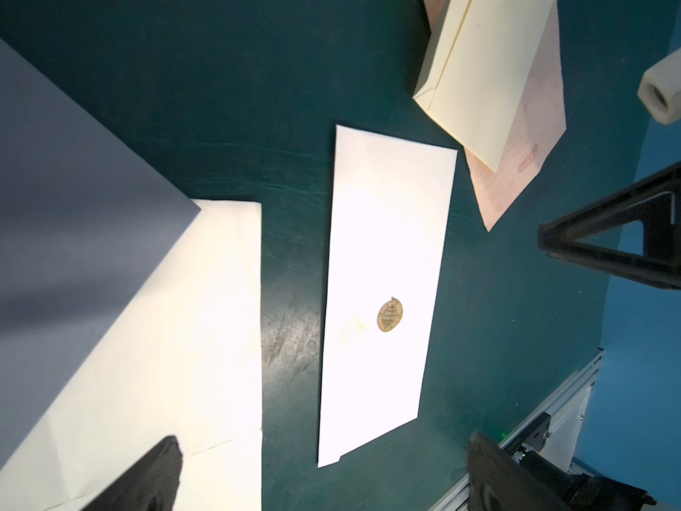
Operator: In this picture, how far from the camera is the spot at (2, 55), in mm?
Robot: The distance between the lens and the spot at (2, 55) is 90 mm.
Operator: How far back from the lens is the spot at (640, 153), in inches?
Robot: The spot at (640, 153) lies at roughly 16.9 in from the camera.
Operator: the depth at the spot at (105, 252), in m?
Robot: The spot at (105, 252) appears at a camera distance of 0.112 m.
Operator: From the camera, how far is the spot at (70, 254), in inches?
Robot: From the lens, the spot at (70, 254) is about 4.2 in away.
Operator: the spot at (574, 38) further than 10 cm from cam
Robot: Yes
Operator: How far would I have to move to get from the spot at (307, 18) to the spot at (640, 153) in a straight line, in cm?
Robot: The distance of the spot at (307, 18) from the spot at (640, 153) is about 51.4 cm.
